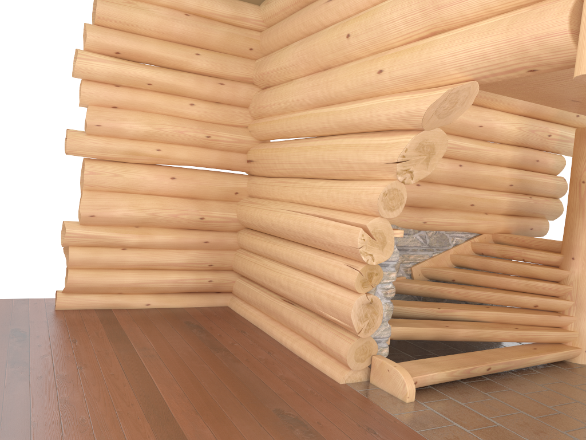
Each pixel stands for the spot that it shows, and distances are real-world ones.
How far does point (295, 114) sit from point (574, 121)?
4.67 m

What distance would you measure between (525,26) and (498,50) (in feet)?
0.78

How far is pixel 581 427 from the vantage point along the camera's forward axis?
439 centimetres

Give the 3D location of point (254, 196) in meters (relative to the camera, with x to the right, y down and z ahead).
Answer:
(-0.55, -0.34, 7.36)

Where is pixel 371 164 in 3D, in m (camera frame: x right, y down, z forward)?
(0.74, -0.53, 4.82)

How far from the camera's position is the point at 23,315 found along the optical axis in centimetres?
612

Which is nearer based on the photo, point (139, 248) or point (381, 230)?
point (381, 230)

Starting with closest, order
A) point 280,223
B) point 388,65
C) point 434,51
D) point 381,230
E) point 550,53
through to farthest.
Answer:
point 550,53 < point 434,51 < point 388,65 < point 381,230 < point 280,223

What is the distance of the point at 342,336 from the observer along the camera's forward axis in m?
5.04

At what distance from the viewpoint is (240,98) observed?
722 centimetres

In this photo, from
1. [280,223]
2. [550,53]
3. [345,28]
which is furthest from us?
[280,223]

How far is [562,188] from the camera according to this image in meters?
7.88

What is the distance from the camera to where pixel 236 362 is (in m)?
5.19

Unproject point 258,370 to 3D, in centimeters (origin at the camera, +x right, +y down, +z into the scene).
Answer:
(-34, 149, 503)

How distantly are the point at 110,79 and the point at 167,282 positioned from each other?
9.12ft

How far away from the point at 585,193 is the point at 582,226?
0.41 m

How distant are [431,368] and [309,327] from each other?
4.35 ft

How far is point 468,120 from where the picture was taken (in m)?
6.79

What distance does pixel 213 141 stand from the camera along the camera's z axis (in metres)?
7.15

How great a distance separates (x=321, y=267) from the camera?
5360mm

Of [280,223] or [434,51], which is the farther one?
[280,223]

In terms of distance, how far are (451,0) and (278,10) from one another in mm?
3425

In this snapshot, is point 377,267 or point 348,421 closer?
point 348,421
